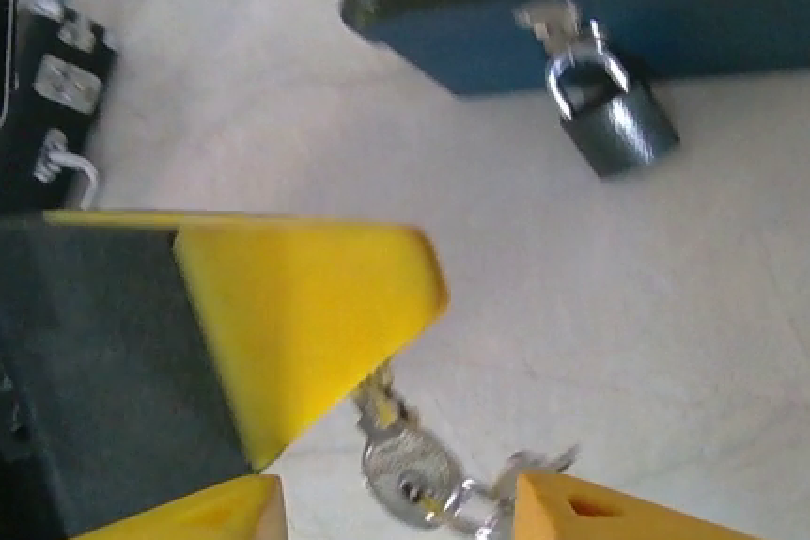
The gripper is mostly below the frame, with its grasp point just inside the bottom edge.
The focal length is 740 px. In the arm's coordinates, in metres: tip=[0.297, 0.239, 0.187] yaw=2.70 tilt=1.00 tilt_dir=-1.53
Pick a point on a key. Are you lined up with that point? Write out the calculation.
Key: pixel (412, 476)
Going straight down, the gripper lands at: (733, 521)
Error right in the image ≈ -0.014 m
Error up in the image ≈ 0.006 m
Image right, in the arm's axes = (cos(yaw), sin(yaw)) = (cos(2.70), sin(2.70)) = (-0.904, 0.427)
Image up, in the arm's axes = (-sin(yaw), cos(yaw)) = (-0.427, -0.904)
Move = error right × image right + error up × image up = -0.014 × (-0.904, 0.427) + 0.006 × (-0.427, -0.904) = (0.010, -0.011) m
Target = tip + move = (0.297, 0.239) + (0.010, -0.011) = (0.307, 0.228) m
Distance to move = √(0.010² + (-0.011)²) = 0.015 m
Lined up (within 0.02 m)? 0.015 < 0.02, so yes
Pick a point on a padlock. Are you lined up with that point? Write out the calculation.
Padlock: pixel (611, 121)
Going straight down, the gripper lands at: (733, 521)
Error right in the image ≈ -0.011 m
Error up in the image ≈ 0.129 m
Image right, in the arm's axes = (cos(yaw), sin(yaw)) = (cos(2.70), sin(2.70)) = (-0.904, 0.427)
Image up, in the arm's axes = (-sin(yaw), cos(yaw)) = (-0.427, -0.904)
Move = error right × image right + error up × image up = -0.011 × (-0.904, 0.427) + 0.129 × (-0.427, -0.904) = (-0.045, -0.121) m
Target = tip + move = (0.297, 0.239) + (-0.045, -0.121) = (0.252, 0.118) m
Distance to move = √((-0.045)² + (-0.121)²) = 0.129 m
Lined up (within 0.02 m)? 0.129 ≥ 0.02, so no
